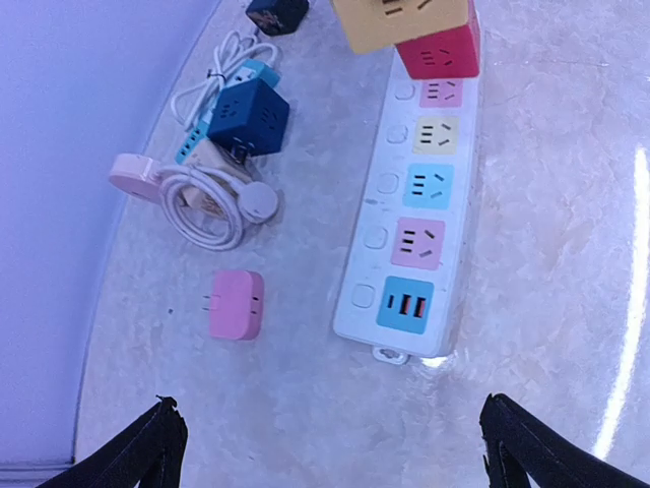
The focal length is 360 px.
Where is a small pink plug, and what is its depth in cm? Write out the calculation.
Location: (238, 303)
Opposite edges: (235, 270), (235, 340)
Size in pixels = 340 - 270 = 70 px
True size ≈ 6.4 cm
Depth = focal length × true size / size in pixels = 360 × 6.4 / 70 = 32.9 cm
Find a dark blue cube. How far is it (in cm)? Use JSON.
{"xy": [249, 114], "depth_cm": 32.1}
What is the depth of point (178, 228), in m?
0.362
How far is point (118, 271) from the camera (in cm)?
47.6
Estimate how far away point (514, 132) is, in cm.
24.8
